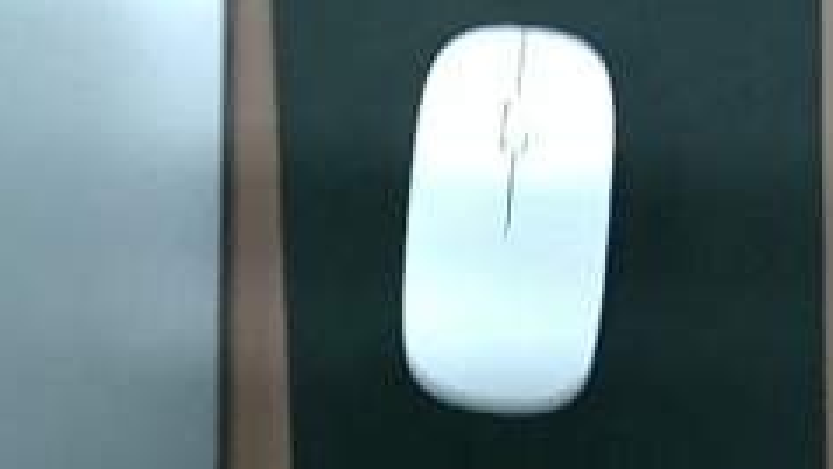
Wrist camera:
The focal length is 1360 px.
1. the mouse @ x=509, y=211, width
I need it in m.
0.060 meters
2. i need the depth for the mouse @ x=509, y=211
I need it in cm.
40.4 centimeters
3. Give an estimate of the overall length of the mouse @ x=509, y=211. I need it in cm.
11.6 centimeters
